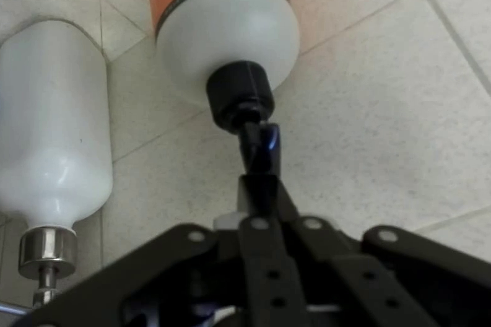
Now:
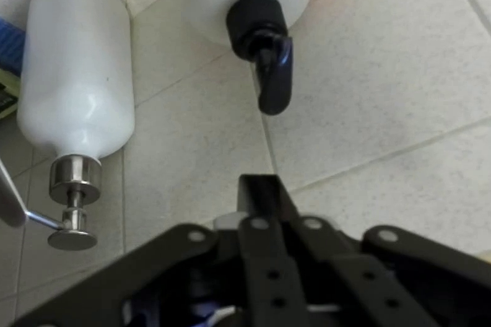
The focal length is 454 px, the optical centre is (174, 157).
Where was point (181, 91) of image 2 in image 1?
[161, 148]
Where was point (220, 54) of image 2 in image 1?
[203, 110]
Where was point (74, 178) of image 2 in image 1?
[46, 254]
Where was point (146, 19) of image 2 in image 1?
[124, 65]
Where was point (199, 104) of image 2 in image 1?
[181, 164]
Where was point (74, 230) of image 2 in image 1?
hidden
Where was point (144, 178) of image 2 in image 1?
[124, 245]
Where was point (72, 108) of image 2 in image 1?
[42, 176]
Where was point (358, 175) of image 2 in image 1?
hidden
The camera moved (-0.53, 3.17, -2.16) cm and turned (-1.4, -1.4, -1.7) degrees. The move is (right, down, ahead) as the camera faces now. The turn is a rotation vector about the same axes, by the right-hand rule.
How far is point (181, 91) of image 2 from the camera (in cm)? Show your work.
Match in image 1: (161, 148)
Lens distortion: small
Corrected for the turn = (161, 148) rotated by (1.4, 1.4, 1.7) degrees = (173, 137)
Shift in y = 137 - 91 = 46 px
Pixels from centre = 137 - 157 = -20 px
Depth = (focal length * move down - pixels from centre * move ahead) / shift = (454 * 3.17 - (-20) * (-2.16)) / 46 = (1439.18 - 43.2) / 46 = 1395.98 / 46 = 30.3 cm
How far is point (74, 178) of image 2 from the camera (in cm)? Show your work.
Match in image 1: (46, 254)
Lens distortion: small
Corrected for the turn = (46, 254) rotated by (1.4, 1.4, 1.7) degrees = (56, 238)
Shift in y = 238 - 178 = 60 px
Pixels from centre = 238 - 157 = 81 px
Depth = (focal length * move down - pixels from centre * move ahead) / shift = (454 * 3.17 - 81 * (-2.16)) / 60 = (1439.18 - (-174.96)) / 60 = 1614.14 / 60 = 26.9 cm
